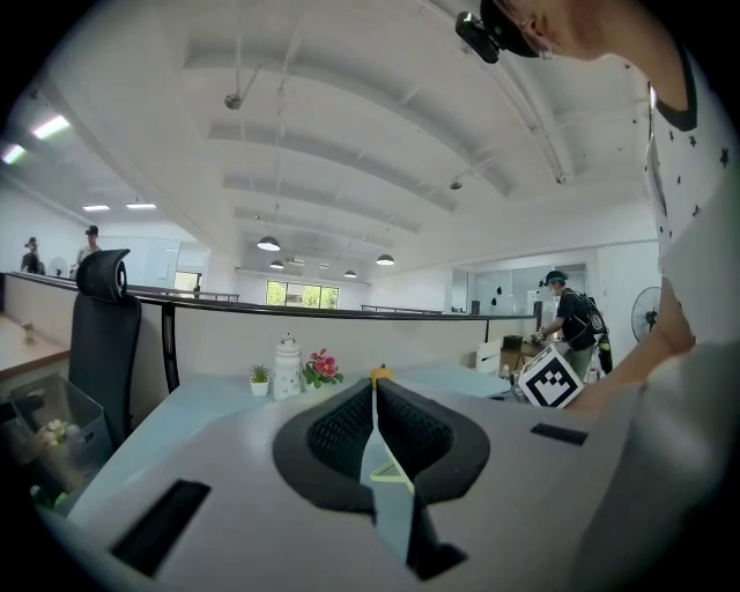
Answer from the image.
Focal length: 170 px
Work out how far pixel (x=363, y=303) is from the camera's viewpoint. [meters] roughly 6.288 meters
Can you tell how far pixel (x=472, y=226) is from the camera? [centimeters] roughly 388.6 centimeters
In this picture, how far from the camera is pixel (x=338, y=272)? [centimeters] roughly 616.5 centimeters
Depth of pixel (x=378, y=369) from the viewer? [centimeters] roughly 59.2 centimeters
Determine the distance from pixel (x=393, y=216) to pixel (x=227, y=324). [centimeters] roughly 500.0 centimeters
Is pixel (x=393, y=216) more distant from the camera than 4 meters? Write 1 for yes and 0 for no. 1
